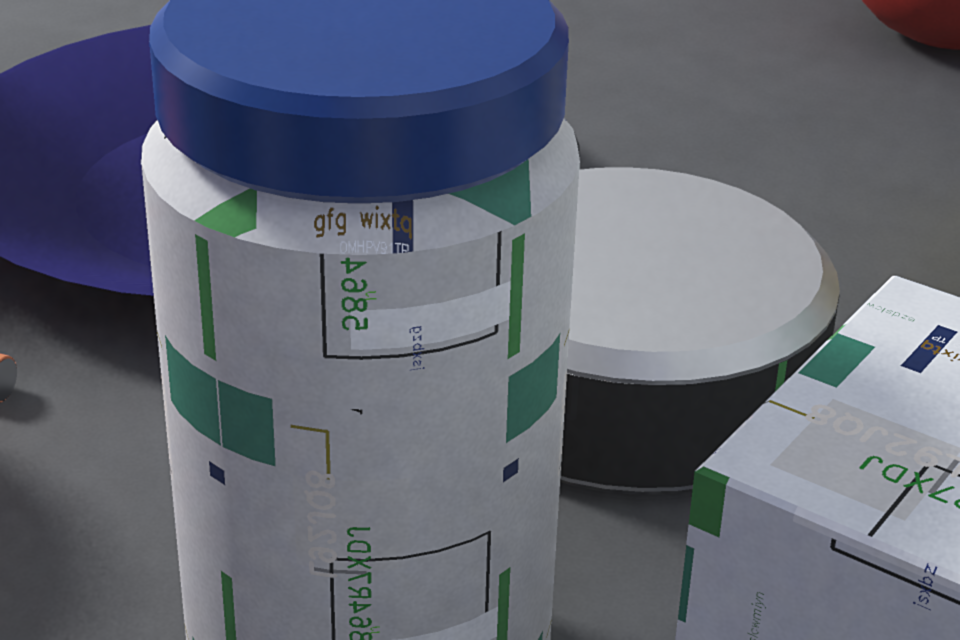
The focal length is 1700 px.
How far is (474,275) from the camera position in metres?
0.22

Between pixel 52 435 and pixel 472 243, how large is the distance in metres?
0.17

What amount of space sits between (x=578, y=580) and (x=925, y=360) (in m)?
0.10

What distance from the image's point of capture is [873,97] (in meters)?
0.51

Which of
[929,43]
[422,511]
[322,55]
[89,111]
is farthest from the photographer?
[929,43]

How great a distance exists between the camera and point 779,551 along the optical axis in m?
0.22

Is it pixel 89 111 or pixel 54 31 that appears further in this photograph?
pixel 54 31

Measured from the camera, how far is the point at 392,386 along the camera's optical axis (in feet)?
0.75

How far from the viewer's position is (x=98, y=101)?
1.543ft

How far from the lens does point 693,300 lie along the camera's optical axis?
13.51 inches

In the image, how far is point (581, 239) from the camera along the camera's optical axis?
36.3 centimetres

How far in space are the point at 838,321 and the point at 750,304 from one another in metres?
0.07

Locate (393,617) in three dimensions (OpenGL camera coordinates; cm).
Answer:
(-1.3, -4.4, -25.1)

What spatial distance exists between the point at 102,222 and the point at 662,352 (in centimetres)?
16.7

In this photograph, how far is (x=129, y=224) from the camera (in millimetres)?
427

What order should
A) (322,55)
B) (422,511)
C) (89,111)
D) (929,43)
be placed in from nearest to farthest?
(322,55), (422,511), (89,111), (929,43)

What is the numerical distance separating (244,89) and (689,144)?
28.4 cm

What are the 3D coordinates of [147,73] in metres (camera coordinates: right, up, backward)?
(-0.094, 0.070, -0.482)

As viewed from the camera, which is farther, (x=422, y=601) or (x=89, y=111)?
(x=89, y=111)

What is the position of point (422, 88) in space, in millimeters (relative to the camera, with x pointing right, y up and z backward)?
(-7, 29, -213)

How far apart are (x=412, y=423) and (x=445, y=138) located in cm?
4.2

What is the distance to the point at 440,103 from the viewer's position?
212 millimetres
